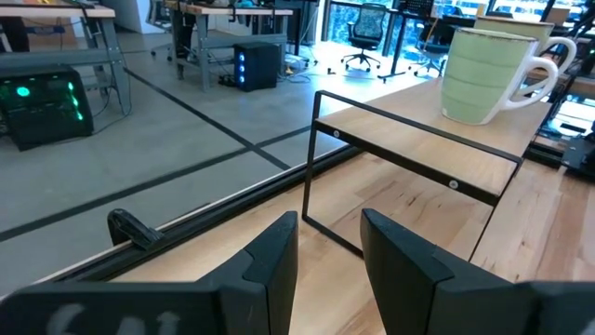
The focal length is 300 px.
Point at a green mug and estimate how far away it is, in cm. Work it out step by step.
Position in the image: (493, 59)
Opposite edges: (493, 117), (507, 33)
Apparent size = sqrt((507 - 493)^2 + (117 - 33)^2) = 85 px
Actual size: about 10.0 cm
Depth = focal length * actual size / apparent size = 300 * 10.0 / 85 = 35.3 cm
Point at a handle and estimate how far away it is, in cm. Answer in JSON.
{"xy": [564, 41], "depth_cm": 39.8}
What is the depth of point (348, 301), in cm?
31.9
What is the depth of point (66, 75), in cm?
216.4
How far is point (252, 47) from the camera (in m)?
3.41
